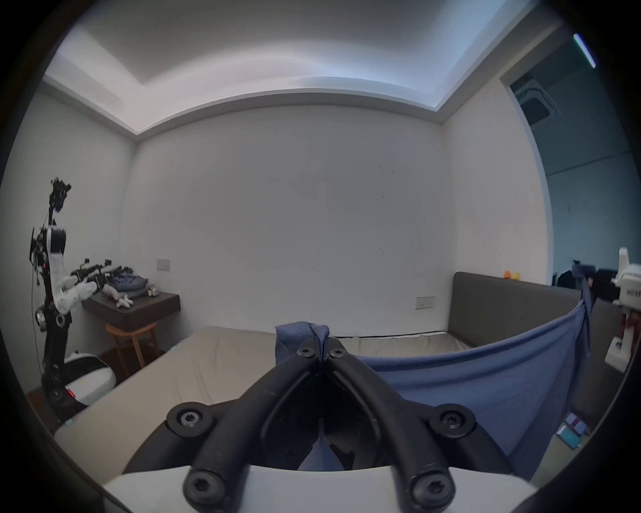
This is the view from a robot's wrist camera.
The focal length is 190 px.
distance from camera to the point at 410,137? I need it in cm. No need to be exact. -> 126 centimetres
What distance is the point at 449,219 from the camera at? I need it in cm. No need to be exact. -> 128 centimetres
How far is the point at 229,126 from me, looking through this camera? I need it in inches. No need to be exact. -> 49 inches
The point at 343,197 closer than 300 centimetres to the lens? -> Yes
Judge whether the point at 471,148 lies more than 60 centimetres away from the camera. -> Yes
